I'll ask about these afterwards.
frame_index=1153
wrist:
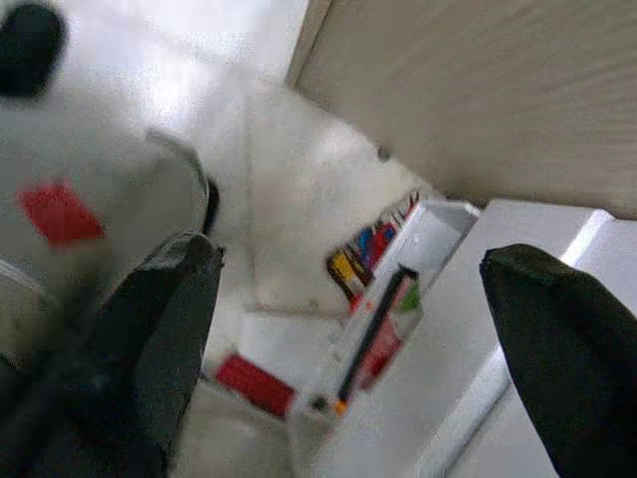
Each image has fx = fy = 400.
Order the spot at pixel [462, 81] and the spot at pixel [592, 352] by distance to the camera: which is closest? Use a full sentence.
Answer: When the spot at pixel [462, 81] and the spot at pixel [592, 352] are compared by distance to the camera, the closer is the spot at pixel [592, 352].
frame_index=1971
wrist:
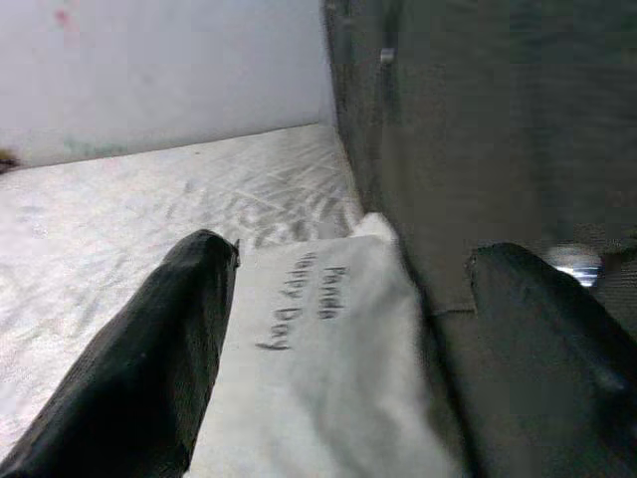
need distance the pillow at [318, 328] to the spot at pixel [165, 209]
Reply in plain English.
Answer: Straight-line distance, the pillow at [318, 328] to the spot at pixel [165, 209]: 0.701m.
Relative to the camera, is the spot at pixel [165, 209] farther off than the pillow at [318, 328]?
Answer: Yes.
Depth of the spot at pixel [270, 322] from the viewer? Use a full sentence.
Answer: Seen from the camera, the spot at pixel [270, 322] lies at a depth of 0.395m.
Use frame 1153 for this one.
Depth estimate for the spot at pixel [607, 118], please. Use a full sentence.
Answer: The spot at pixel [607, 118] has a depth from the camera of 0.227m.
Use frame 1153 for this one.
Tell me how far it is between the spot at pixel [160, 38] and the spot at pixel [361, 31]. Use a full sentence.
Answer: The 3D distance between the spot at pixel [160, 38] and the spot at pixel [361, 31] comes to 0.361m.
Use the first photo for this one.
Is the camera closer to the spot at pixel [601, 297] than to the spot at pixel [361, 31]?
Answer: Yes.
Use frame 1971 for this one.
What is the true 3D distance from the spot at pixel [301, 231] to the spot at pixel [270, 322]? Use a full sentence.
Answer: Going straight from the spot at pixel [301, 231] to the spot at pixel [270, 322] covers 0.426m.
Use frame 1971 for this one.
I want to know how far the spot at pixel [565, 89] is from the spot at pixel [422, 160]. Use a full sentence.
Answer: The spot at pixel [565, 89] and the spot at pixel [422, 160] are 0.186m apart.
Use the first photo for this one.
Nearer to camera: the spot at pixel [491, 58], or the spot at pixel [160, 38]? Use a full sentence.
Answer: Out of the spot at pixel [491, 58] and the spot at pixel [160, 38], closest to the camera is the spot at pixel [491, 58].
